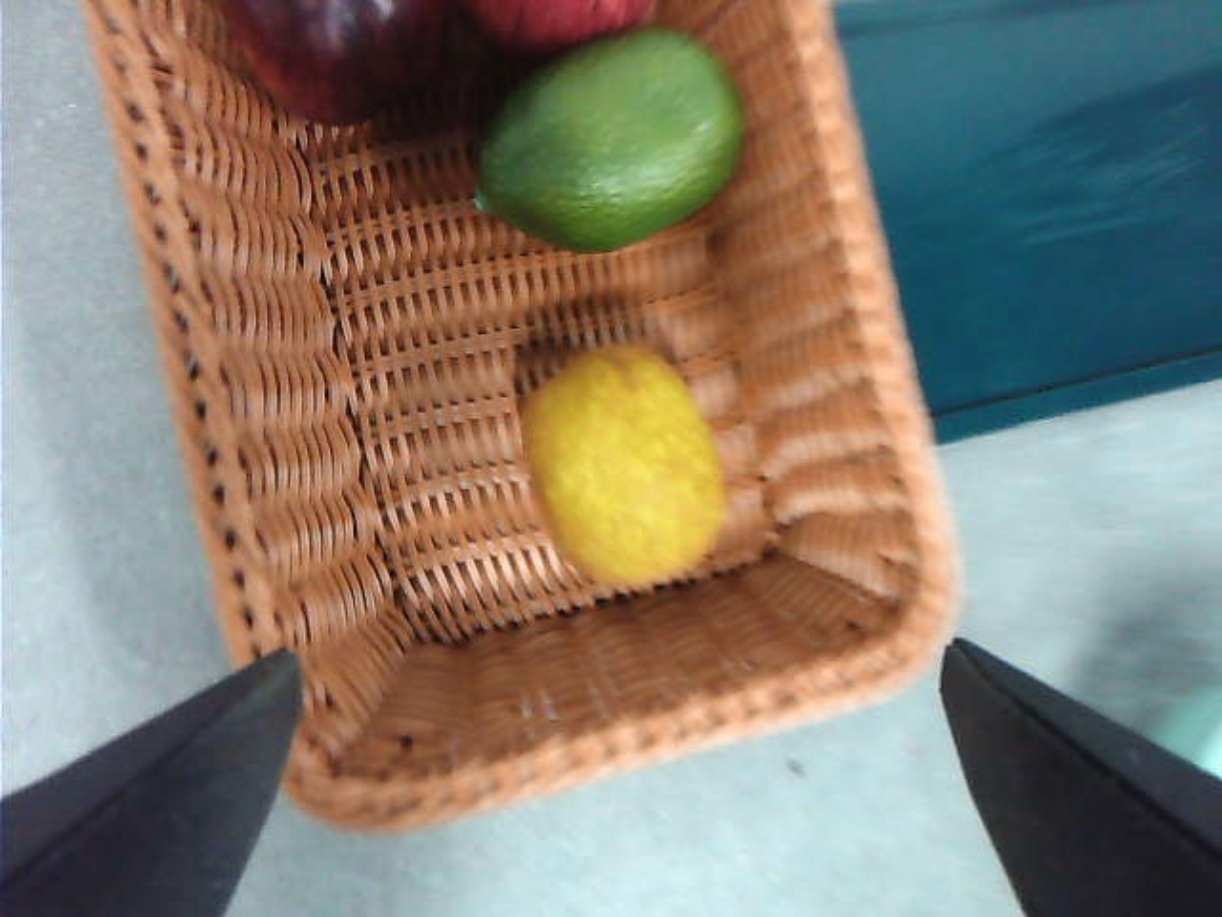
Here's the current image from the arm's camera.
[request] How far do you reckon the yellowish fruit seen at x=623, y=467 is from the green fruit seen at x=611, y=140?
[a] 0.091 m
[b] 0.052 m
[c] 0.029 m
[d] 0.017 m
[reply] a
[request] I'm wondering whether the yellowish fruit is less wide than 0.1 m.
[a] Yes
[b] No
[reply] a
